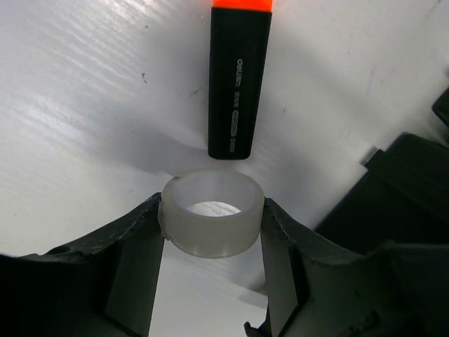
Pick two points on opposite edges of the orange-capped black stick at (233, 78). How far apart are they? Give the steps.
Physical size ≈ 2.6 cm
Edges: (209, 78), (261, 80)
Apparent size = sqrt((261 - 209)^2 + (80 - 78)^2) = 52 px
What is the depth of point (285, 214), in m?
0.113
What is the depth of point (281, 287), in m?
0.096
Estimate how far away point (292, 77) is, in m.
0.149
